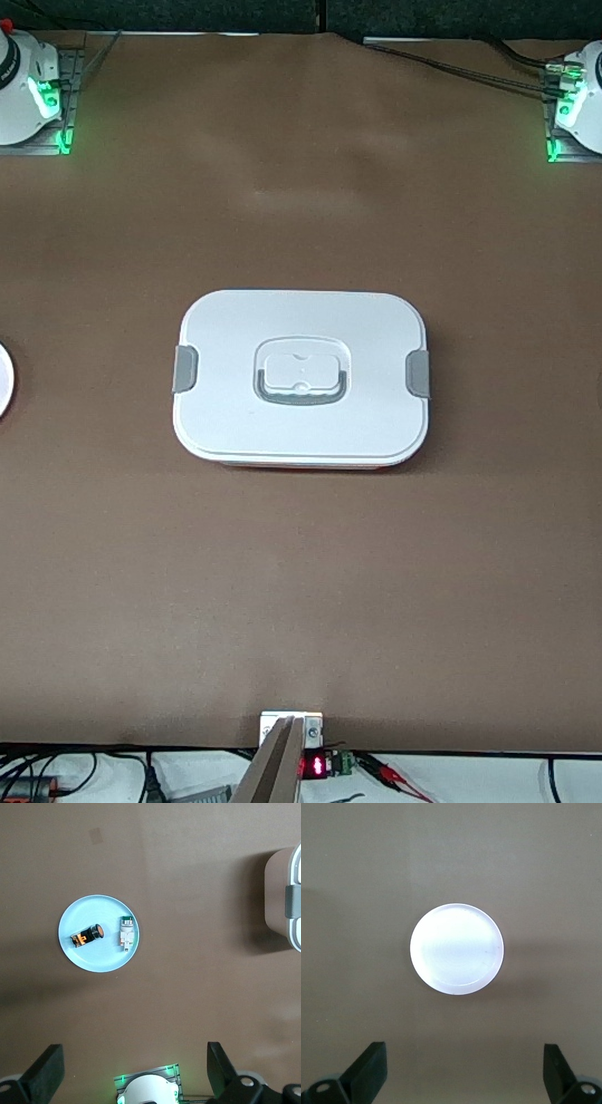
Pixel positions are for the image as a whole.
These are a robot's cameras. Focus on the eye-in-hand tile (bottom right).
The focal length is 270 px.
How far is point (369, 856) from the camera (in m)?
0.512
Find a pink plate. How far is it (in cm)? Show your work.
Location: (457, 949)
Edges: (410, 949), (503, 949)
Size in the image = 503 − 410 = 93 px
Actual size ≈ 18.5 cm
Depth = focal length × actual size ÷ size in the image = 270 × 18.5 ÷ 93 = 53.7 cm
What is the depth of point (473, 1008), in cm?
57.6
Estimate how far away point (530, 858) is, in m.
0.518
